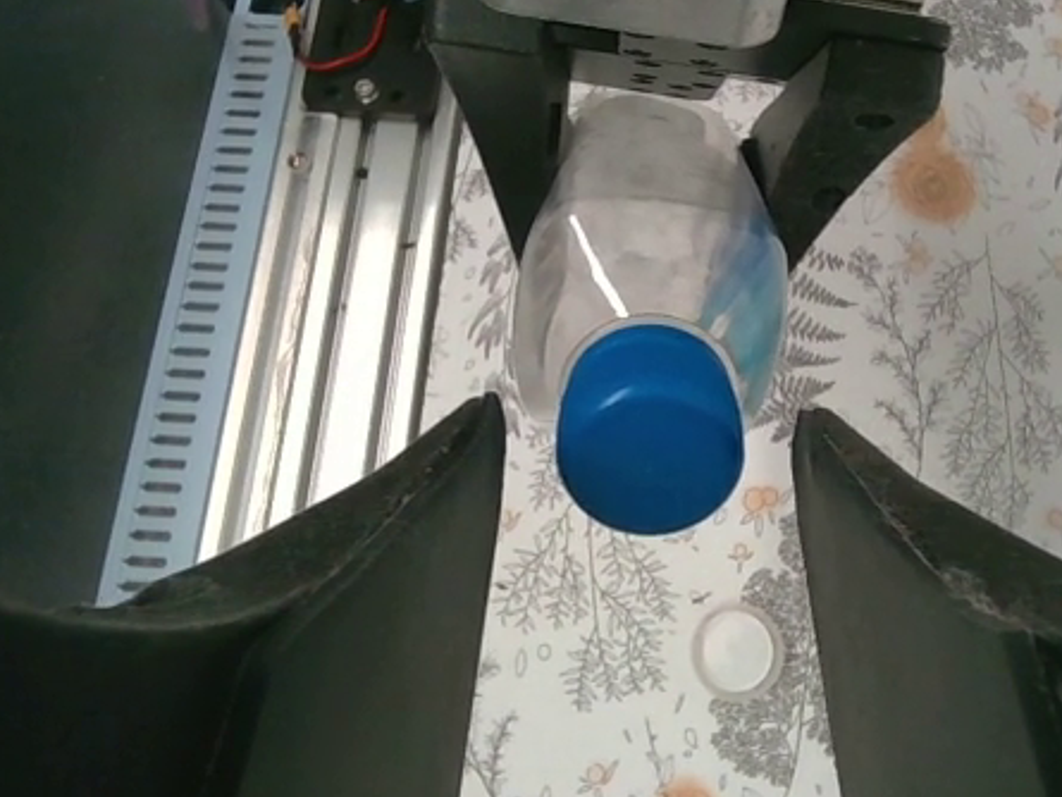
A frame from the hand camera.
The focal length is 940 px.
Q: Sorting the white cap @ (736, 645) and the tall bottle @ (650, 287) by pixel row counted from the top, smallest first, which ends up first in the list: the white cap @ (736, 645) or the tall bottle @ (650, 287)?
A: the tall bottle
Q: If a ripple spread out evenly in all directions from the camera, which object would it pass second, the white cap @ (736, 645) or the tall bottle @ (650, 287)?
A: the white cap
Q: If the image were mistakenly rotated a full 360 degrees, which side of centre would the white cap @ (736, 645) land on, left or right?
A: right
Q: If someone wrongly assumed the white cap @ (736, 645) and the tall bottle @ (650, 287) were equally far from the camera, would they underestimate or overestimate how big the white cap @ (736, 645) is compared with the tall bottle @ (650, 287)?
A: underestimate
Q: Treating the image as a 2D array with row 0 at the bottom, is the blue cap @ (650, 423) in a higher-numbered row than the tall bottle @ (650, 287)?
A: no
